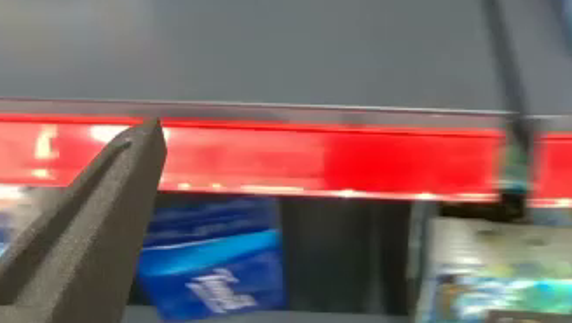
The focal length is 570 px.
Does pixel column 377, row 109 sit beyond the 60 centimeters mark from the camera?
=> No.
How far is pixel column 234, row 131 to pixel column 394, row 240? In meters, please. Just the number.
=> 0.466
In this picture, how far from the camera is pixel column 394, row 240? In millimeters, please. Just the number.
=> 716
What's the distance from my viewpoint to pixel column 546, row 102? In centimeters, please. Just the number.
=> 28.8
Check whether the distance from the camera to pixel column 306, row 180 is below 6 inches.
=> No.
